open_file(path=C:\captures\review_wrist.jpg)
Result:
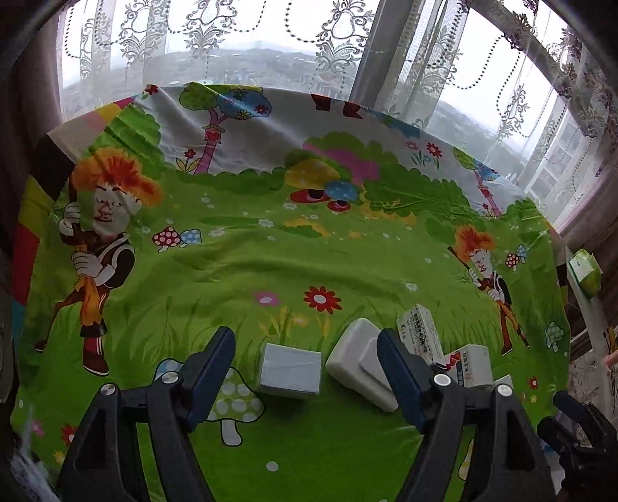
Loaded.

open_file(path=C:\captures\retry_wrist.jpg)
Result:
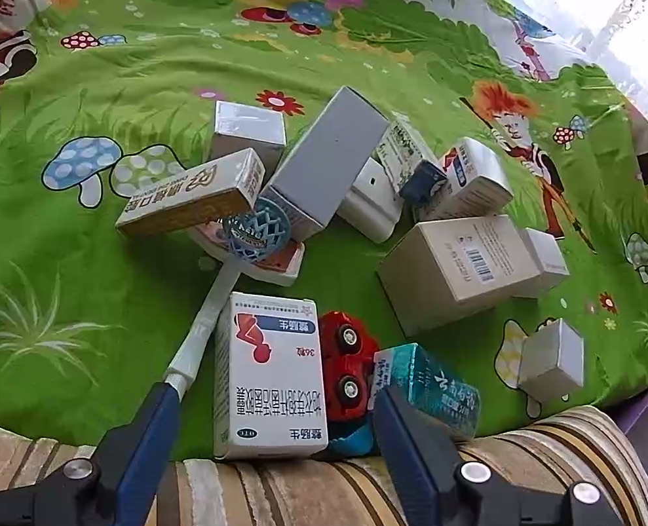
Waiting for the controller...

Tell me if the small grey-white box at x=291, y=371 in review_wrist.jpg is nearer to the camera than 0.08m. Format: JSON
{"answer": false}
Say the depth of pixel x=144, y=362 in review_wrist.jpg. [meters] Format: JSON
{"answer_m": 0.159}
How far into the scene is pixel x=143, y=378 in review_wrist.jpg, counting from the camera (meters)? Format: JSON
{"answer_m": 0.150}
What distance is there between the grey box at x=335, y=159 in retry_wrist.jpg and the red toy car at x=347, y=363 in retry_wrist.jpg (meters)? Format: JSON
{"answer_m": 0.105}
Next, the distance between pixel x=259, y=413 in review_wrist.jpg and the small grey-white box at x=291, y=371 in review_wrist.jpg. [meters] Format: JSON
{"answer_m": 0.053}
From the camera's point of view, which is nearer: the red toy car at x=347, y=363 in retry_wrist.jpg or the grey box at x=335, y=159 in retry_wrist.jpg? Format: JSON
{"answer": "red toy car"}
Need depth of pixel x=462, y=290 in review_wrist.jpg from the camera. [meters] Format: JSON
{"answer_m": 0.309}
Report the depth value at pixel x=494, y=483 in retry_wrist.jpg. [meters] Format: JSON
{"answer_m": 0.069}
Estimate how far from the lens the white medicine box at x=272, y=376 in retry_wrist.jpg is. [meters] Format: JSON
{"answer_m": 0.156}
